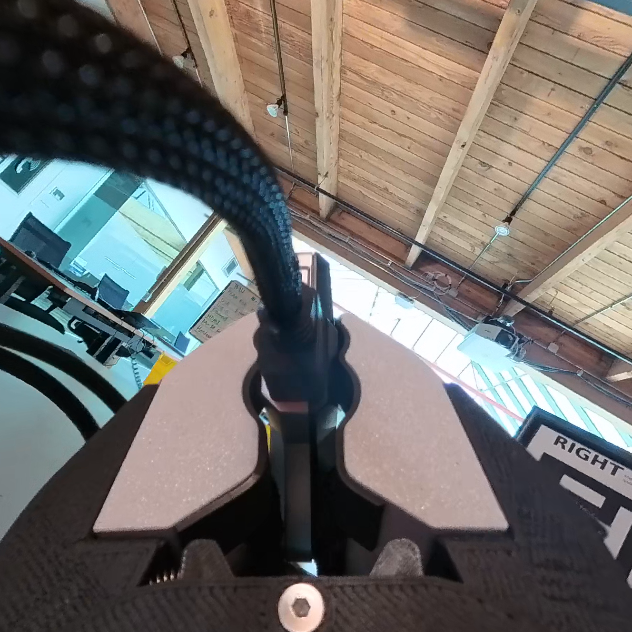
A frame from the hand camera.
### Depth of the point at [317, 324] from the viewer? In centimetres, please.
That's 9.1 centimetres.

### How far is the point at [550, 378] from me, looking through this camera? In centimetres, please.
Around 426.1 centimetres.

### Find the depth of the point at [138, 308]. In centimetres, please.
About 476.2 centimetres.

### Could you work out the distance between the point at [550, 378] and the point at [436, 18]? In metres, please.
Approximately 3.553 metres.

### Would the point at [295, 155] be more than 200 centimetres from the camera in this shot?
yes

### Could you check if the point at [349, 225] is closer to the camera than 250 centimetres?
no

